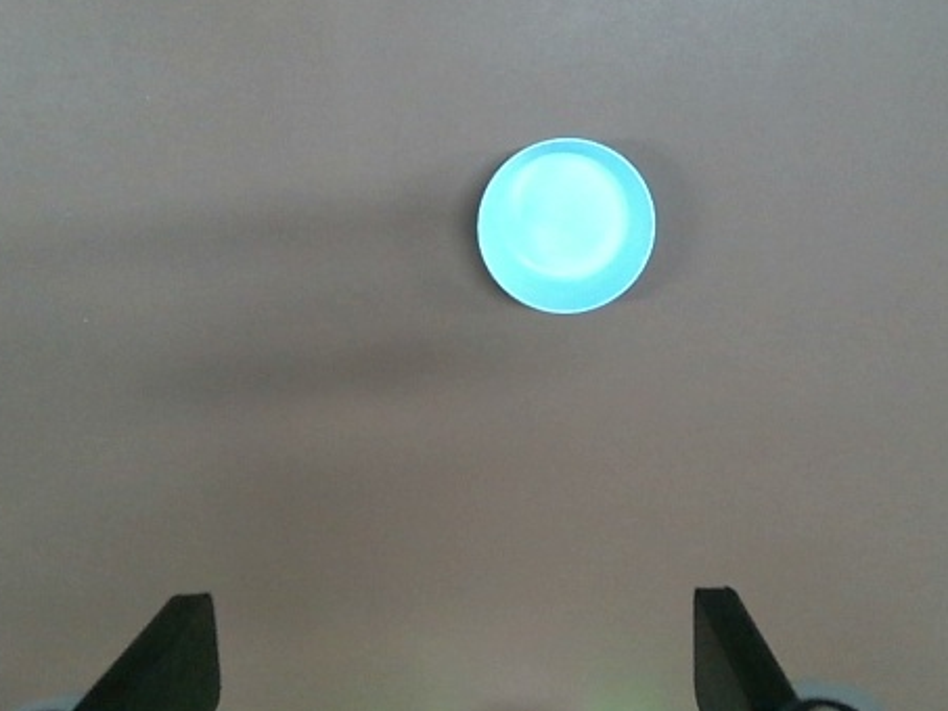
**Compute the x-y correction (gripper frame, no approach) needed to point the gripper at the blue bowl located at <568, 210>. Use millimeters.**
It's 57 mm to the right and 81 mm up.

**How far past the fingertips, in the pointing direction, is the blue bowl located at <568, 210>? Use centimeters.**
Roughly 42.9 cm.

